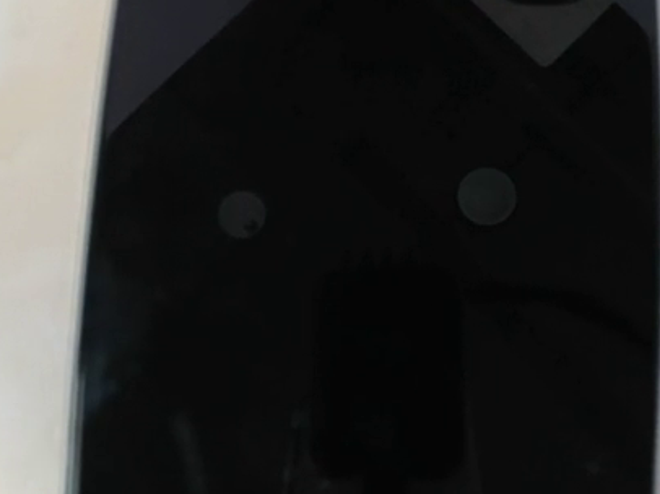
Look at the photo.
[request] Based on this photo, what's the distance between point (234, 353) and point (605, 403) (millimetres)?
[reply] 47 mm
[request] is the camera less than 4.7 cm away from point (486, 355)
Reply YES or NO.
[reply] NO
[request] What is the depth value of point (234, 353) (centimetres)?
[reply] 10.1 cm
